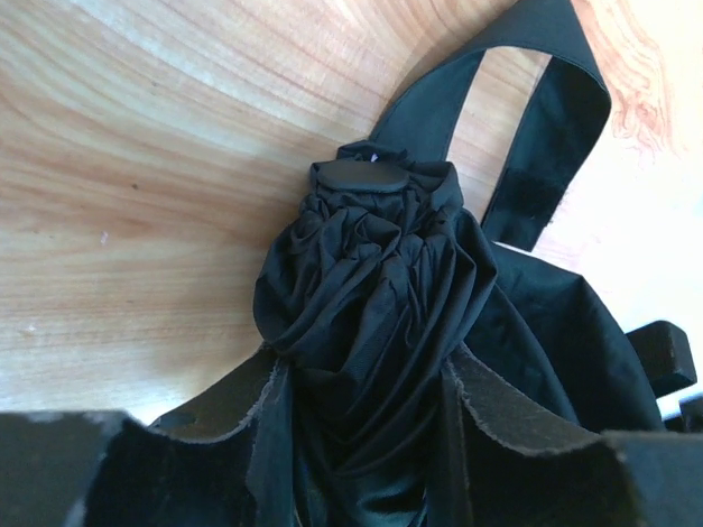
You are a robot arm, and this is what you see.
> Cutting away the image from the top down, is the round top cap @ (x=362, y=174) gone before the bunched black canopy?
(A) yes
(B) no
A
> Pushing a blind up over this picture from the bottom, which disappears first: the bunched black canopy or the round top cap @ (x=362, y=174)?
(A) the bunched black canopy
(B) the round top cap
A
